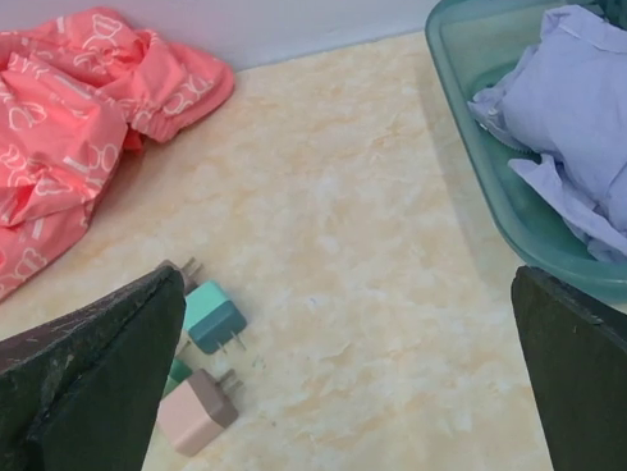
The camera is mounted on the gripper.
Sanity check: how long is the plug at 197,412 really (millimetres)? No need to be exact. Leave out the unit. 64
How much jaw opening does the plug at 197,412 require (millimetres)? No need to be exact. Leave out the unit. 44
distance camera the plug at 197,412
I need it in millimetres. No need to be exact. Leave out the unit. 384
